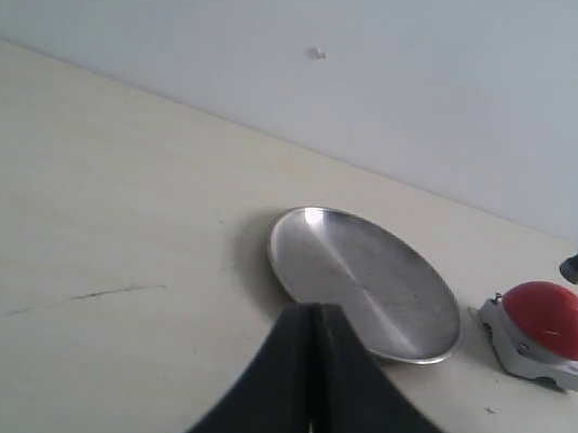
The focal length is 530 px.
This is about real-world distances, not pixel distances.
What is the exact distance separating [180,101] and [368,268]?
0.32 meters

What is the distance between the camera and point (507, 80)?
26.49 inches

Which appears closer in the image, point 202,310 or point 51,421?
point 51,421

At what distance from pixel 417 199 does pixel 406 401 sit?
67.3 centimetres

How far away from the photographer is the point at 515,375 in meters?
0.49

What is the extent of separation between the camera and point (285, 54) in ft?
2.09

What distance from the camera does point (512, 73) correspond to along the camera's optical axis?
0.67 meters

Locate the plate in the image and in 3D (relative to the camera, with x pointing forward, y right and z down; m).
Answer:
(366, 278), at (0.506, 0.074, 0.059)

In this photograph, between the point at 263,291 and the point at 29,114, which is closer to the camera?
the point at 263,291

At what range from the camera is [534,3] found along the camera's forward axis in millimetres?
617

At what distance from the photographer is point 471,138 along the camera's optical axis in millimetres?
722

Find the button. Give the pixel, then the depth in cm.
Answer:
(550,321), 47.3 cm

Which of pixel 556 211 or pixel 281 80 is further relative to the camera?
pixel 556 211

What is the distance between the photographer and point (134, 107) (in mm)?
605

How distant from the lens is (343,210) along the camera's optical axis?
611mm

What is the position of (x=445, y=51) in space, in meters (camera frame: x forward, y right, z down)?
(0.644, 0.193, -0.204)

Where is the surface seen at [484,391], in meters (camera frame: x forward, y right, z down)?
(0.449, 0.165, 0.147)

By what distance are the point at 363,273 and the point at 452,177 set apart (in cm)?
31.7

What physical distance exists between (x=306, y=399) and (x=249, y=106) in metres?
0.61
